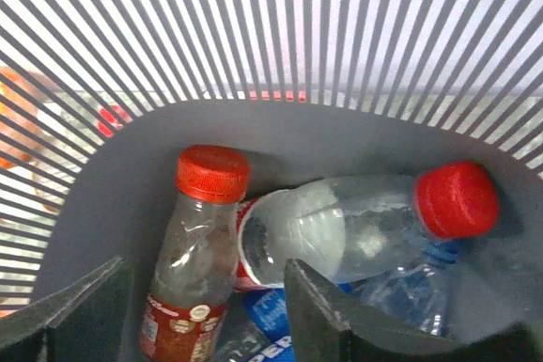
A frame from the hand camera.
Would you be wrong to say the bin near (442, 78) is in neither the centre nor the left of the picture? no
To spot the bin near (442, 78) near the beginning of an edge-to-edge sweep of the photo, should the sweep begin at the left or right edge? right
